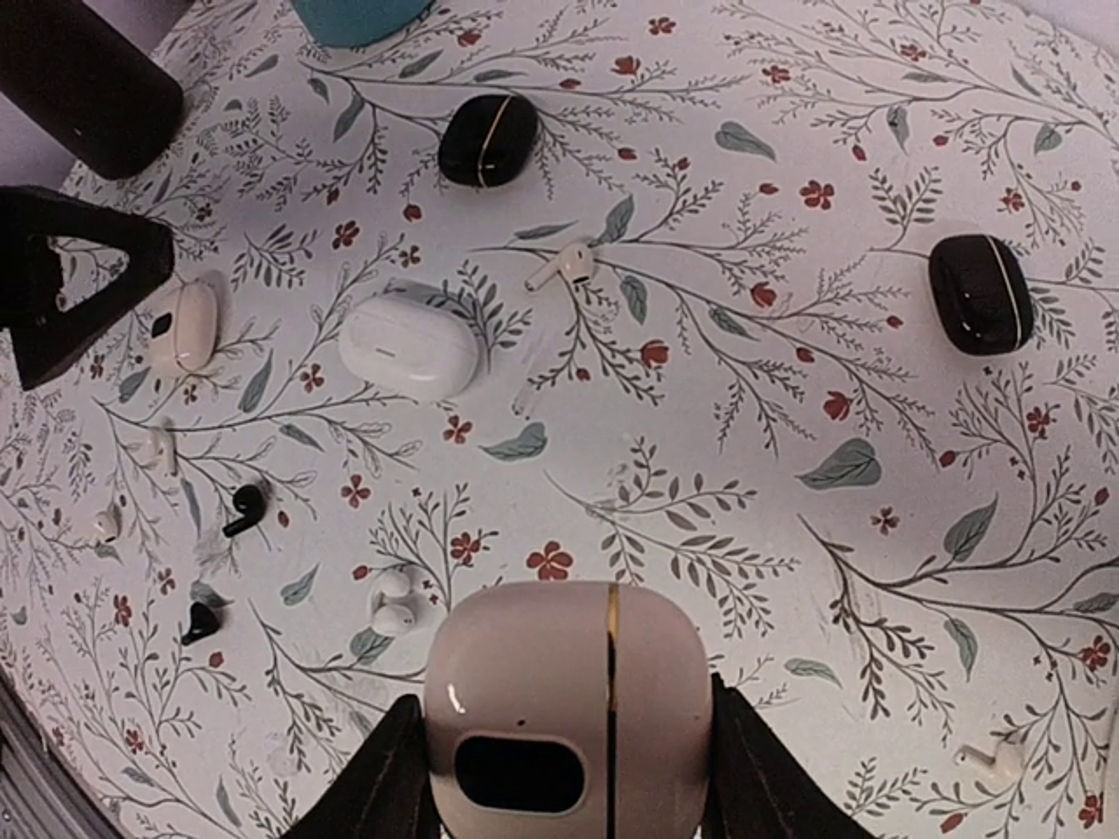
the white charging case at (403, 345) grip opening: 36mm
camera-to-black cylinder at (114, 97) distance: 300mm
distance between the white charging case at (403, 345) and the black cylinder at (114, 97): 329mm
